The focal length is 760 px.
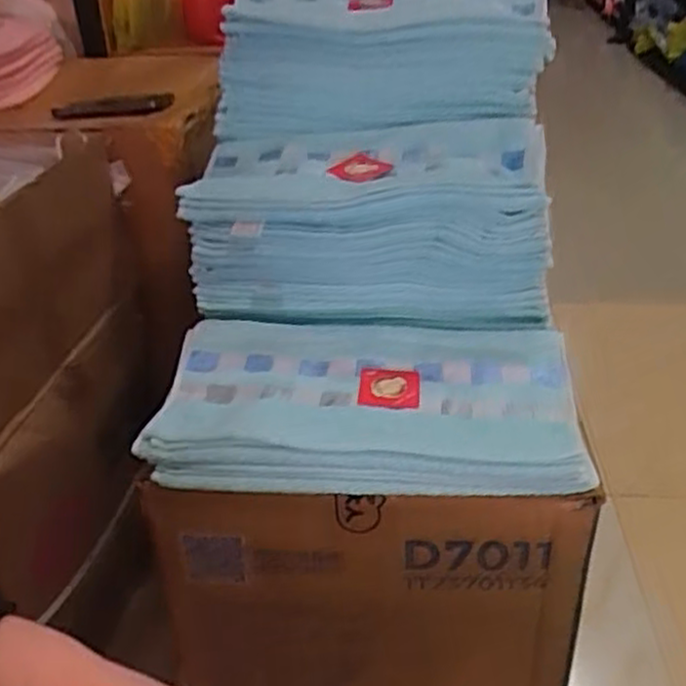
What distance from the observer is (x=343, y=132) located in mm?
829

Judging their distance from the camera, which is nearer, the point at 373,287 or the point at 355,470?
the point at 355,470

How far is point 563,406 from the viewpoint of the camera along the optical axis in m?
0.60

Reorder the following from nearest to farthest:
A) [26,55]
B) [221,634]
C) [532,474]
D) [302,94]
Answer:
[532,474]
[221,634]
[302,94]
[26,55]

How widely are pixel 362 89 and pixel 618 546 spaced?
2.245 feet

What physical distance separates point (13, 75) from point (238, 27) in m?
0.51

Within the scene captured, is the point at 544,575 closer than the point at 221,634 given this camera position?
Yes

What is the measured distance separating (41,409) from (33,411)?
0.01 metres

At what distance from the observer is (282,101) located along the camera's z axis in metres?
0.82

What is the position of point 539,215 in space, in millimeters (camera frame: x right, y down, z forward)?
(173, -113, 664)

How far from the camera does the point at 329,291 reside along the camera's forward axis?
0.73 m

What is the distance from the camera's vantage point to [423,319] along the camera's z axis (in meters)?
0.72

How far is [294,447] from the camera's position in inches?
22.74

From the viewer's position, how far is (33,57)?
1121 millimetres

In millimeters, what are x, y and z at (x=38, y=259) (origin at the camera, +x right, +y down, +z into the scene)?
(-323, -89, 818)

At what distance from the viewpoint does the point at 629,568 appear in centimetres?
101.2

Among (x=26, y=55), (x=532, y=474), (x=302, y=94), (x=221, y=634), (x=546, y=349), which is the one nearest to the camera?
(x=532, y=474)

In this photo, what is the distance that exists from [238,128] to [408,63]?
19.4cm

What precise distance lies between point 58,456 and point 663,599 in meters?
0.78

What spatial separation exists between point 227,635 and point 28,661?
40.8cm

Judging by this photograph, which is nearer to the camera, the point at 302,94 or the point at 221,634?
the point at 221,634

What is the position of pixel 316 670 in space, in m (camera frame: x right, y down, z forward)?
(-0.024, 0.308, 0.720)

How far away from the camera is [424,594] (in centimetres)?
63.3
